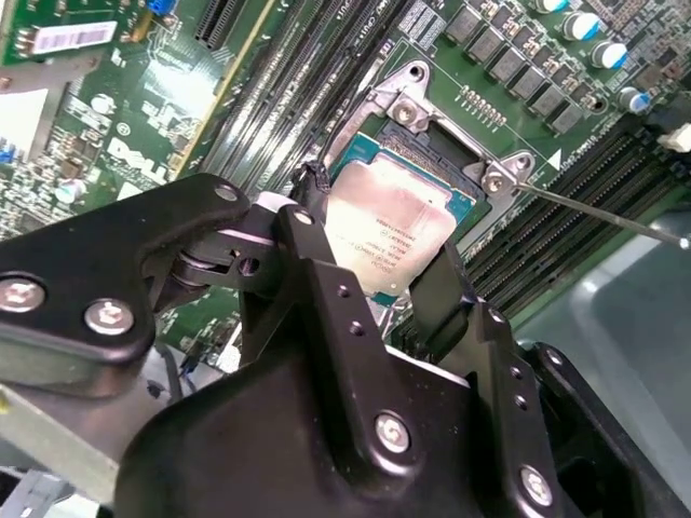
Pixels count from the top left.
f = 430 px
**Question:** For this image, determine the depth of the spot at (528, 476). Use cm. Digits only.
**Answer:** 7.0

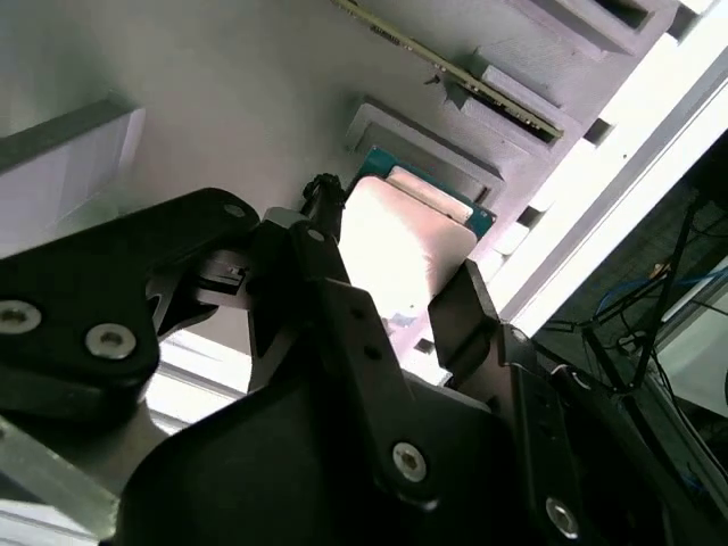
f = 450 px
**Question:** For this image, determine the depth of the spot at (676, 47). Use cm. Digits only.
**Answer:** 14.9

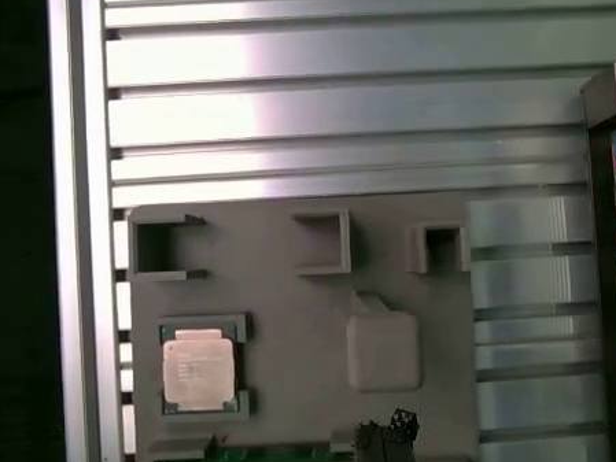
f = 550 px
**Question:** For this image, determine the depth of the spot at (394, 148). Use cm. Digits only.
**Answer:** 35.6

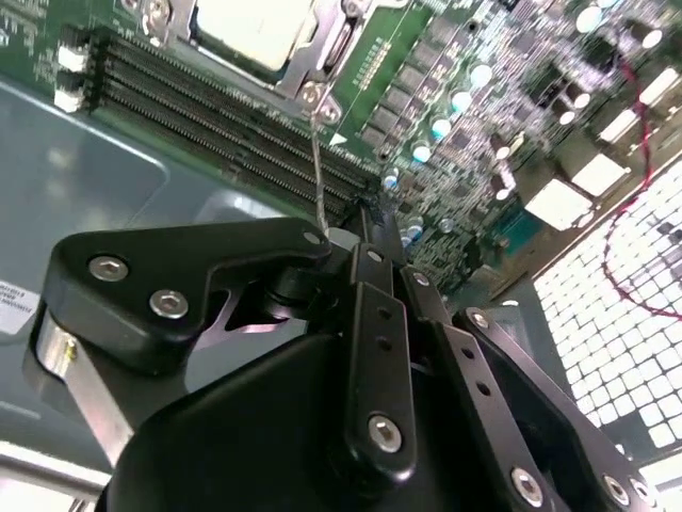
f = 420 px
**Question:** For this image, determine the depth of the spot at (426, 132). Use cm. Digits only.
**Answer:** 19.9

